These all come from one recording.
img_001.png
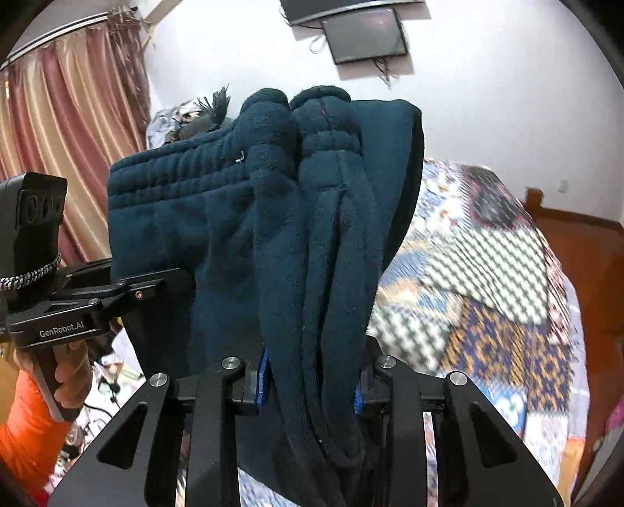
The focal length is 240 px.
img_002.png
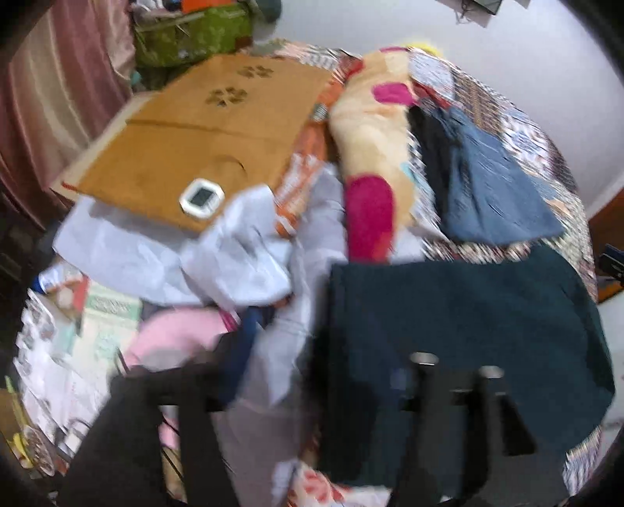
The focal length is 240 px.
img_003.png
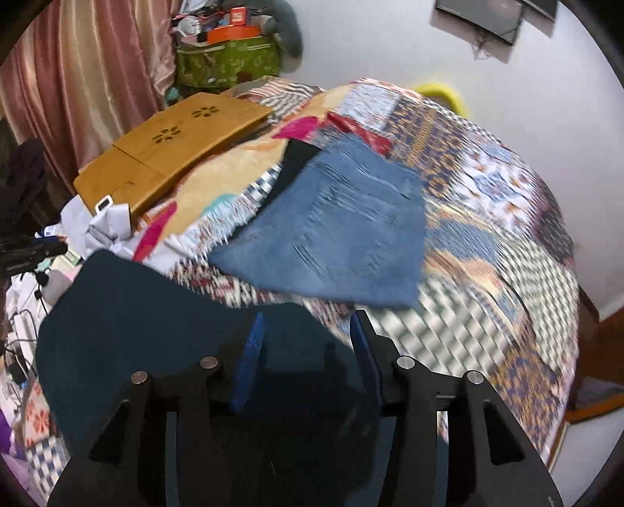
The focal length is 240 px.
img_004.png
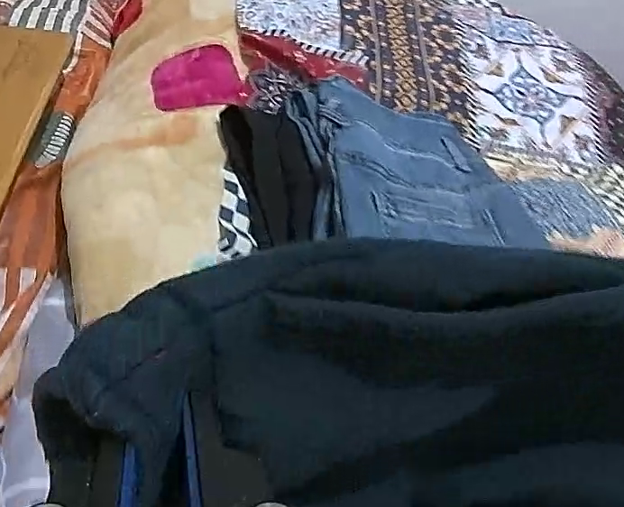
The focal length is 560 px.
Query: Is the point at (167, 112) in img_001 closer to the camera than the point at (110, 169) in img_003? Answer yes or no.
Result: No
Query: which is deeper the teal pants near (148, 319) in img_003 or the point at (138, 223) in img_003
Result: point at (138, 223) in img_003
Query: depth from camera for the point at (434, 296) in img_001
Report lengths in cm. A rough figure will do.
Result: 32
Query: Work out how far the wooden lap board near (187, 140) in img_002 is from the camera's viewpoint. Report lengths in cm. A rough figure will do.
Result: 29
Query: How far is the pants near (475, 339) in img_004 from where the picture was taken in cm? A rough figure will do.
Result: 16
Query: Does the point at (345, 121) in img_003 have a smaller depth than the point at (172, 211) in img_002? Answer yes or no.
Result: No
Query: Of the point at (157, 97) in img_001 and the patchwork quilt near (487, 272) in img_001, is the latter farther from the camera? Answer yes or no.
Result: No
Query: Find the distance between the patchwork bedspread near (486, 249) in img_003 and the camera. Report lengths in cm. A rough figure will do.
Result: 27
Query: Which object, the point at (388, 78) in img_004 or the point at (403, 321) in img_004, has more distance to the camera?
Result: point at (388, 78) in img_004
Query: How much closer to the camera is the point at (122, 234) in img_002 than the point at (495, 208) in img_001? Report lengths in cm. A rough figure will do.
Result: 12
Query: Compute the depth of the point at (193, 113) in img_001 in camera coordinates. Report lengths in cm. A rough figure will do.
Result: 131
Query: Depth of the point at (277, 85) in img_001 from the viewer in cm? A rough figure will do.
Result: 120
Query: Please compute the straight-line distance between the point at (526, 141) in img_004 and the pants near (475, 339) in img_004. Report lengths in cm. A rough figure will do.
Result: 56
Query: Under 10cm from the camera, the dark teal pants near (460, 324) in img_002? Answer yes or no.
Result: No
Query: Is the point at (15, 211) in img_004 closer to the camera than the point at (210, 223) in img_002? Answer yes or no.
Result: No
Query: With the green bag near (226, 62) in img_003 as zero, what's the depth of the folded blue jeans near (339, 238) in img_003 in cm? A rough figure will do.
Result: -61
